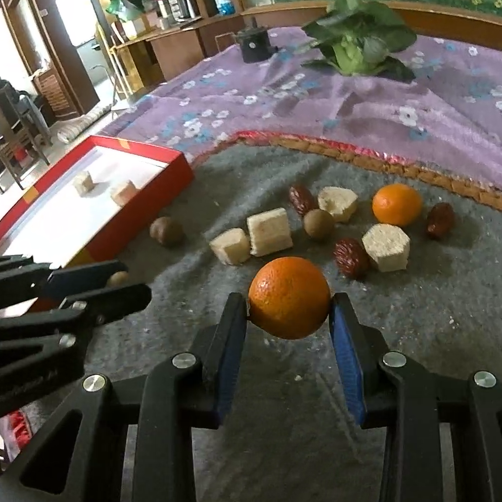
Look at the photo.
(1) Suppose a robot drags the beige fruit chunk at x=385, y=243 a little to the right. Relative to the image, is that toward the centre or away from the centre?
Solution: away from the centre
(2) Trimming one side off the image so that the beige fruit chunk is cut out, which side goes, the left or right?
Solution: right
